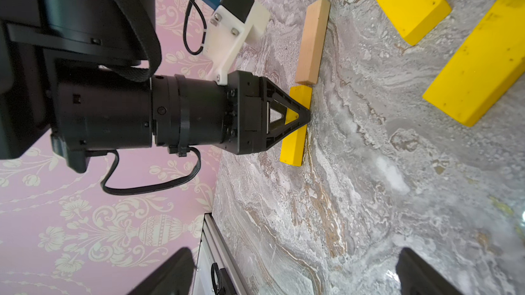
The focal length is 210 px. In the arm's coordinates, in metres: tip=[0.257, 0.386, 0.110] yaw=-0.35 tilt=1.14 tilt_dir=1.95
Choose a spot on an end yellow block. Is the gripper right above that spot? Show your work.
End yellow block: at (410, 1)
Spot straight below the gripper: (408, 242)
Error right in the picture ≈ 0.034 m
Error up in the picture ≈ 0.155 m
Picture right, in the arm's axes = (cos(yaw), sin(yaw)) = (cos(-0.35), sin(-0.35)) = (0.939, -0.343)
Picture up, in the arm's axes = (-sin(yaw), cos(yaw)) = (0.343, 0.939)
Move = error right × picture right + error up × picture up = 0.034 × (0.939, -0.343) + 0.155 × (0.343, 0.939) = (0.085, 0.134) m
Target = tip + move = (0.257, 0.386) + (0.085, 0.134) = (0.342, 0.520) m
Length of the move = √(0.085² + 0.134²) = 0.159 m
Lined up (within 0.02 m)? 0.159 ≥ 0.02, so no
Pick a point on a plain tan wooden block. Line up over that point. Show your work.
Plain tan wooden block: at (318, 11)
Spot straight below the gripper: (408, 242)
Error right in the picture ≈ -0.058 m
Error up in the picture ≈ 0.221 m
Picture right, in the arm's axes = (cos(yaw), sin(yaw)) = (cos(-0.35), sin(-0.35)) = (0.939, -0.343)
Picture up, in the arm's axes = (-sin(yaw), cos(yaw)) = (0.343, 0.939)
Move = error right × picture right + error up × picture up = -0.058 × (0.939, -0.343) + 0.221 × (0.343, 0.939) = (0.021, 0.227) m
Target = tip + move = (0.257, 0.386) + (0.021, 0.227) = (0.278, 0.613) m
Length of the move = √(0.021² + 0.227²) = 0.228 m
Lined up before the move (within 0.02 m)? 0.228 ≥ 0.02, so no
